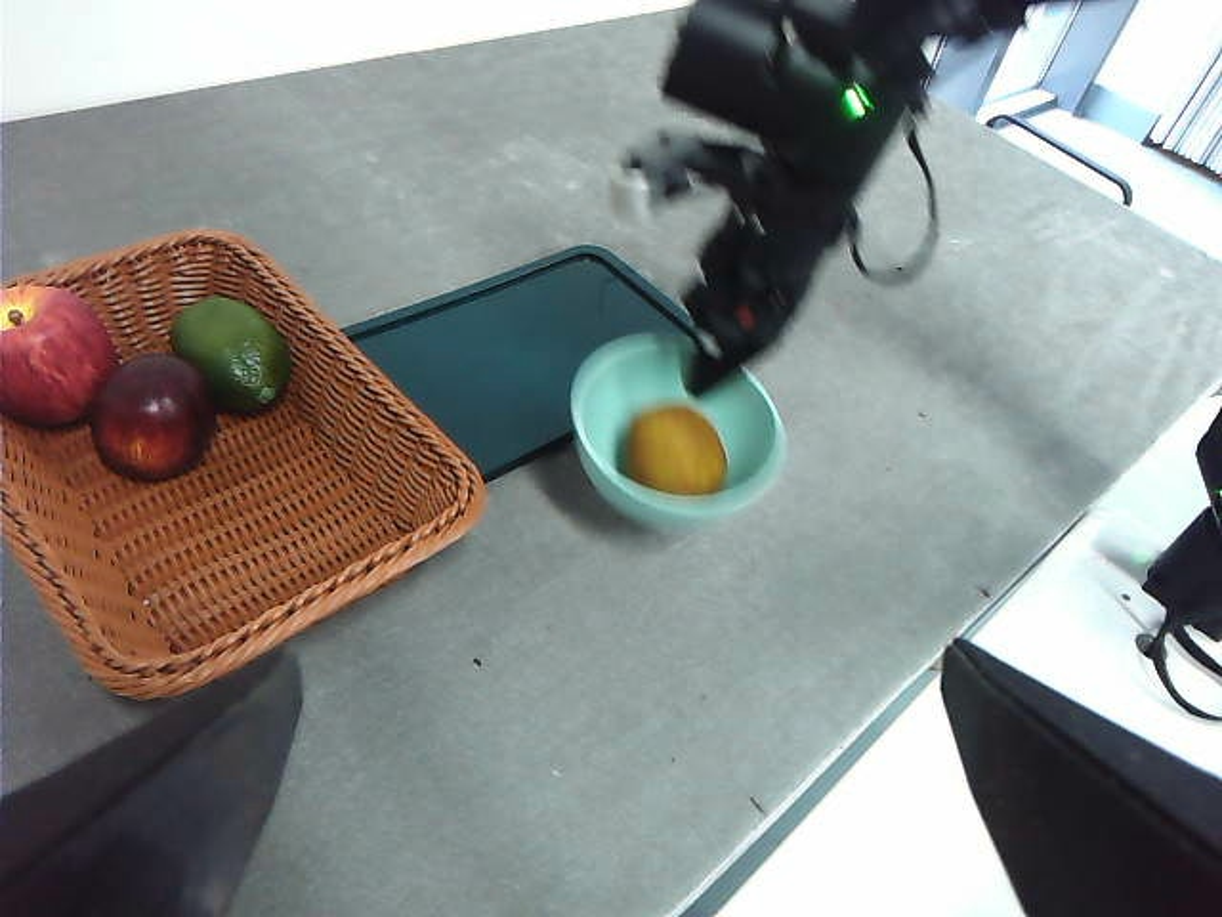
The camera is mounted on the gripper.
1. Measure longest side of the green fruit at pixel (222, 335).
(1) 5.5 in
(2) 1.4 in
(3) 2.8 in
(3) 2.8 in
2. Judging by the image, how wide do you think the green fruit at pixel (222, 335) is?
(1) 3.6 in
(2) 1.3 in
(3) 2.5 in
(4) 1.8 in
(4) 1.8 in
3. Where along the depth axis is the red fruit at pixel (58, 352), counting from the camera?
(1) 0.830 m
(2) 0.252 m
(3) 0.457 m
(3) 0.457 m
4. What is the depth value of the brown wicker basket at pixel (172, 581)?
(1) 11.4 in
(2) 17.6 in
(2) 17.6 in
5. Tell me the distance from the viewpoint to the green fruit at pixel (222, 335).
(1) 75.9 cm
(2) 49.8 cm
(2) 49.8 cm
